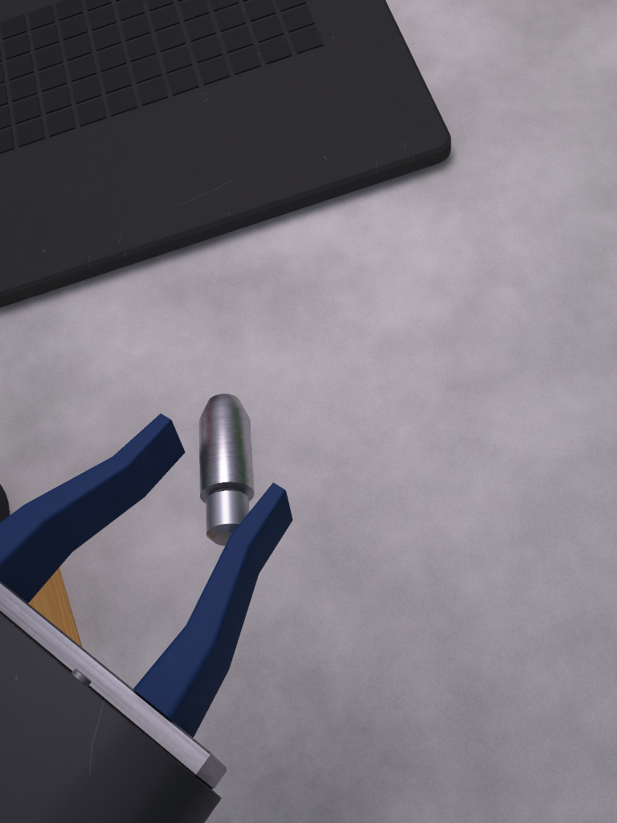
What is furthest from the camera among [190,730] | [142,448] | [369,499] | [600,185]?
[600,185]

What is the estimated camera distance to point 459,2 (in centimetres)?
46.1

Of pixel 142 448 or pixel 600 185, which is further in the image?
pixel 600 185

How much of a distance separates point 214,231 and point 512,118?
0.17 m

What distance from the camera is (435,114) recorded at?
1.360ft

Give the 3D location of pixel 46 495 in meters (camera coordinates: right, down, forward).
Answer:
(-0.074, 0.024, 0.217)

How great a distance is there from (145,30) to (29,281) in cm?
18.3

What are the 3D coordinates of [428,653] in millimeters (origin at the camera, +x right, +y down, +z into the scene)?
(49, 99, 317)

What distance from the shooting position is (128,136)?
17.44 inches

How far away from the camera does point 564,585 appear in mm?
320

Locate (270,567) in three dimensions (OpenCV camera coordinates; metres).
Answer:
(-0.017, 0.069, 0.342)

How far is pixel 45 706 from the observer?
0.558ft

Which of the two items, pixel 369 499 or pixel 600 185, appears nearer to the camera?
pixel 369 499

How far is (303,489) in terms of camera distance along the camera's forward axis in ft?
1.16

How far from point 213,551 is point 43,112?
0.953 ft

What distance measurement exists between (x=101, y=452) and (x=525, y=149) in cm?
27.1

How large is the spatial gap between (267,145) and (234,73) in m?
0.06

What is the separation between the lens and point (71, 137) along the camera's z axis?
449 mm

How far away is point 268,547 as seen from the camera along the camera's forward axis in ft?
0.72

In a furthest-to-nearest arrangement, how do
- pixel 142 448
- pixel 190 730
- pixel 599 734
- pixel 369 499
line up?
1. pixel 369 499
2. pixel 599 734
3. pixel 142 448
4. pixel 190 730

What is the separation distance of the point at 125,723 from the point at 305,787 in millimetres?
164

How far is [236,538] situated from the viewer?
0.21m

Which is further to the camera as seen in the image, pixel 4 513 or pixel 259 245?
pixel 259 245
